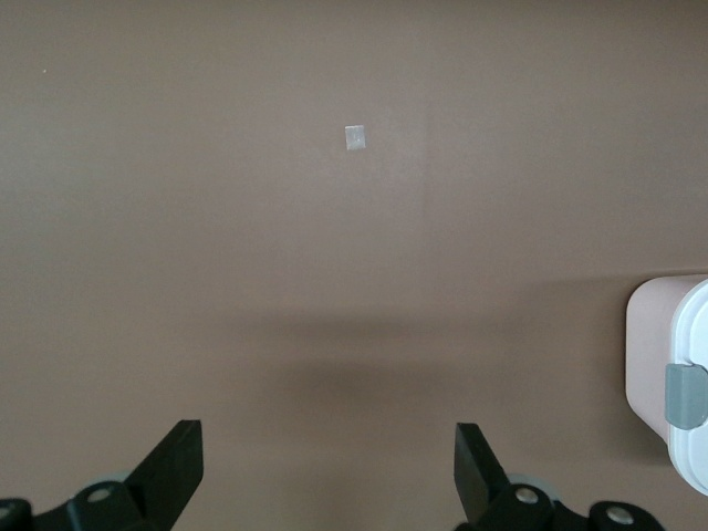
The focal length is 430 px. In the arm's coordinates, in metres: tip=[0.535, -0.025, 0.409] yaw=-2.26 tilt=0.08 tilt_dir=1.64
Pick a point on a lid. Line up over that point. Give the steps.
Lid: at (687, 375)
Spot straight below the gripper: (367, 273)
Offset right in the image ≈ 0.322 m
Offset up in the image ≈ -0.083 m
Image right, in the arm's axes = (cos(yaw), sin(yaw)) = (cos(-2.26), sin(-2.26)) = (-0.636, -0.772)
Image up, in the arm's axes = (-sin(yaw), cos(yaw)) = (0.772, -0.636)
Move = offset right × image right + offset up × image up = 0.322 × (-0.636, -0.772) + (-0.083) × (0.772, -0.636) = (-0.269, -0.196) m
Target = tip + move = (0.535, -0.025) + (-0.269, -0.196) = (0.266, -0.221) m
Distance to move = √((-0.269)² + (-0.196)²) = 0.333 m
Lined up before the move (within 0.02 m)? 0.333 ≥ 0.02, so no
